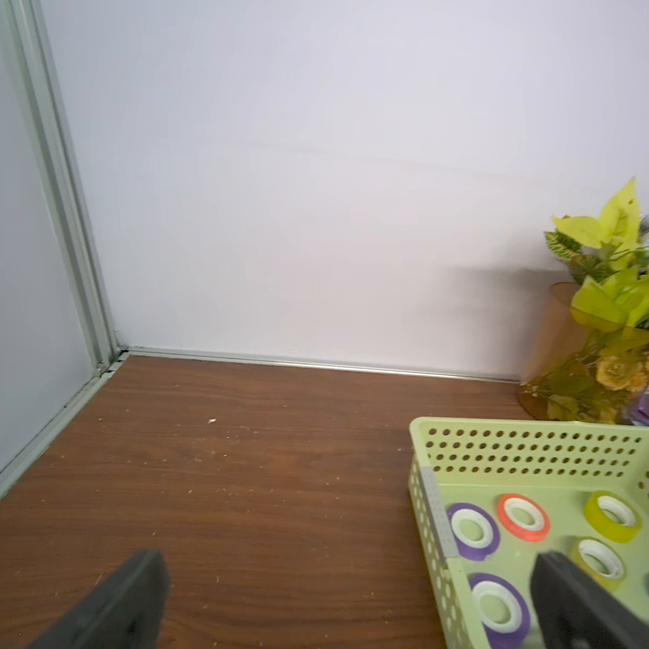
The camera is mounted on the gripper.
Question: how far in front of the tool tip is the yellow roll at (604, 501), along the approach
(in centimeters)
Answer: 22.1 centimeters ahead.

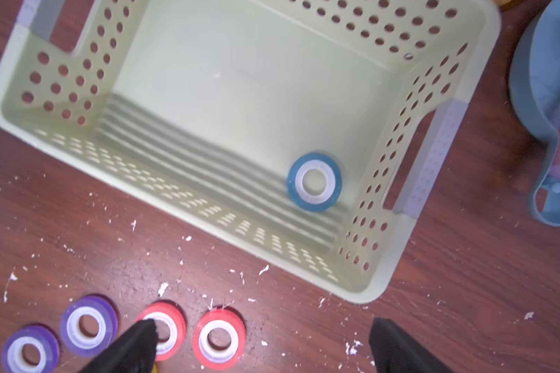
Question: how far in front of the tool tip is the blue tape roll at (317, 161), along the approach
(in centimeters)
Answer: 16.8 centimeters ahead.

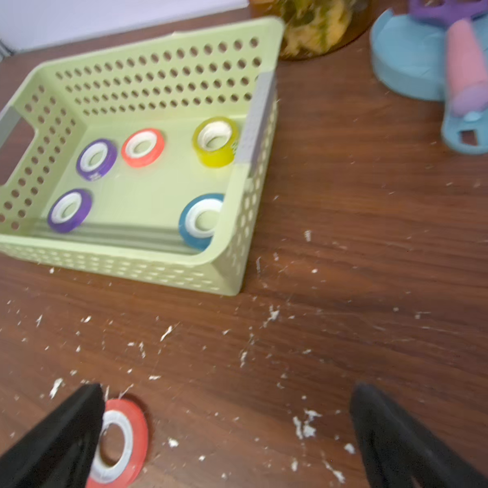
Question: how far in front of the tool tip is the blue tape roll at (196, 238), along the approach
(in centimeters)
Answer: 16.9 centimeters ahead.

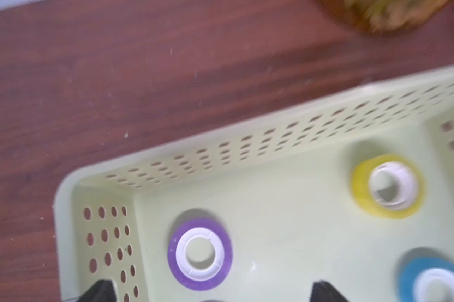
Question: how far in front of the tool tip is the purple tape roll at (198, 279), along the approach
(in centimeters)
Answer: 6.4 centimeters ahead.

